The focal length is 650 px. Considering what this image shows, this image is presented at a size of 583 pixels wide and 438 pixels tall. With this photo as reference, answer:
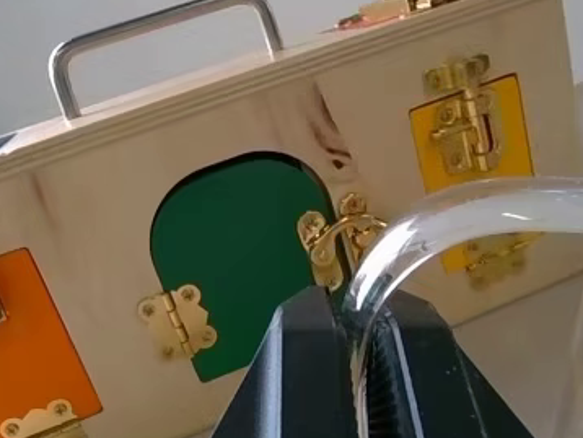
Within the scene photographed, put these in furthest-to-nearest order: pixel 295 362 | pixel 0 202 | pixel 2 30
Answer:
pixel 2 30 → pixel 0 202 → pixel 295 362

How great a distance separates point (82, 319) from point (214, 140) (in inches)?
2.99

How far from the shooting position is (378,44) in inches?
8.90

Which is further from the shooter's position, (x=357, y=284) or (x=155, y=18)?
(x=155, y=18)

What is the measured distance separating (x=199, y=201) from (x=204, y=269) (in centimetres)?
2.5

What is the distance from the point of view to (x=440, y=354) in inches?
2.89

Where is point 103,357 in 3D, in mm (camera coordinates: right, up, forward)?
(-66, -49, 222)

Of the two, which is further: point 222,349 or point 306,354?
point 222,349

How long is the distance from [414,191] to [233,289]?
0.254 ft

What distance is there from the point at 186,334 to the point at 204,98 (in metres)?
0.082

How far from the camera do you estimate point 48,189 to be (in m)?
0.204

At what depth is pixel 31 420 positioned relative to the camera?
8.71 inches

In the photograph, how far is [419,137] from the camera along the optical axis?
0.786ft

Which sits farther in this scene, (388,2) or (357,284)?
(388,2)

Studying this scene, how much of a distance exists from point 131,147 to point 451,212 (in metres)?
0.143

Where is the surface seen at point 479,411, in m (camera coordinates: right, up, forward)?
(0.020, -0.020, 0.067)

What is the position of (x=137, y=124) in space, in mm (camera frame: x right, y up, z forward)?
(-49, 30, 207)

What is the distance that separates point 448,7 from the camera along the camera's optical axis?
23.3cm

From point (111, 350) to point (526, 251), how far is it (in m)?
0.168

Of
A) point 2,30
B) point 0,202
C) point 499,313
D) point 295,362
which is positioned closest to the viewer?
point 295,362

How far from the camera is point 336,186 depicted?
0.764ft

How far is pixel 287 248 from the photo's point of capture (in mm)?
231

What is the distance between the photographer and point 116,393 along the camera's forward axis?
0.226 meters
